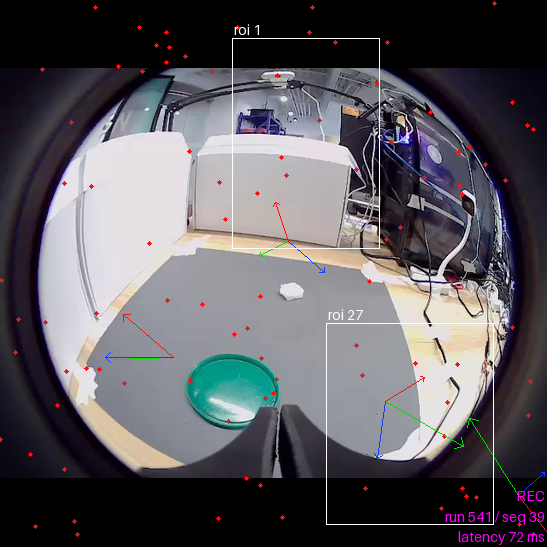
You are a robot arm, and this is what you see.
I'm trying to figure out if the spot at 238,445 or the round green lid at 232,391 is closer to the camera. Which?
the spot at 238,445
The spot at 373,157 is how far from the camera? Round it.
0.52 metres
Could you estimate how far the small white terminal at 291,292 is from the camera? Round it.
0.34 metres
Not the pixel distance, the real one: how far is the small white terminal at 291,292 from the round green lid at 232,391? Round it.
0.18 metres
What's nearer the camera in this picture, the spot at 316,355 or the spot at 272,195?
the spot at 316,355
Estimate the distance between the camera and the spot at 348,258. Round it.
0.47 metres
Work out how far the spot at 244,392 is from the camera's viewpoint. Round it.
0.20 metres
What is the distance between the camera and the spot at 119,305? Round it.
0.28 metres
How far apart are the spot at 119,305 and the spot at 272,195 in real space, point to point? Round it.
0.37 metres
